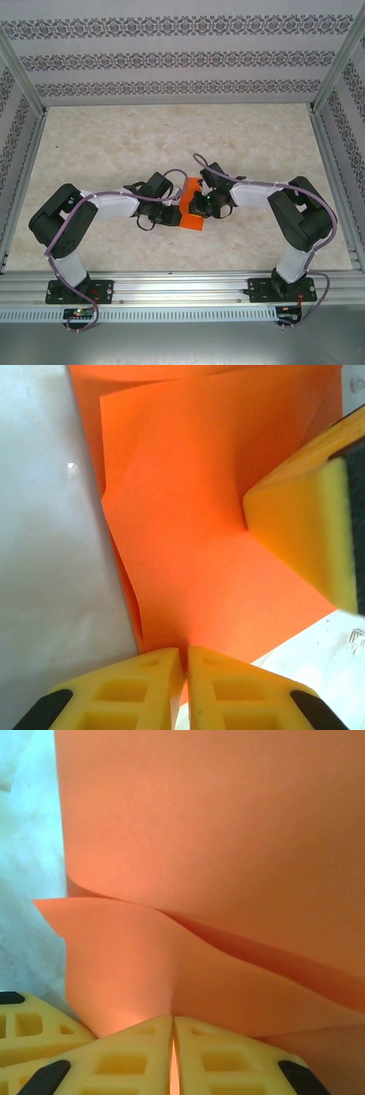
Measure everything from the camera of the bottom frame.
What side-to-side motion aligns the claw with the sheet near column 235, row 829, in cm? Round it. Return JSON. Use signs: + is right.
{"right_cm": 1}

